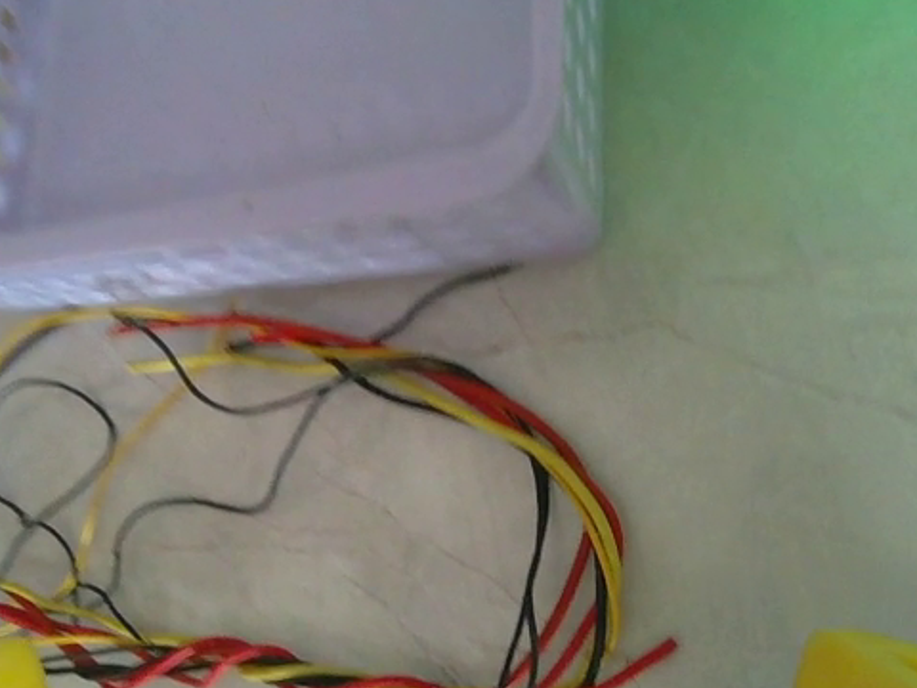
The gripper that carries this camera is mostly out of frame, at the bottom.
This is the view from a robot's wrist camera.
Q1. Aligning with the white basket near (x=106, y=115). Lateral correction? Vertical correction? Don't use digits.
A1. Left twelve centimetres, then up four centimetres

Q2. How far is the white basket near (x=106, y=115) in front of your fingers, counting only the direction they point? Don't use digits.
A2. Twenty-five centimetres

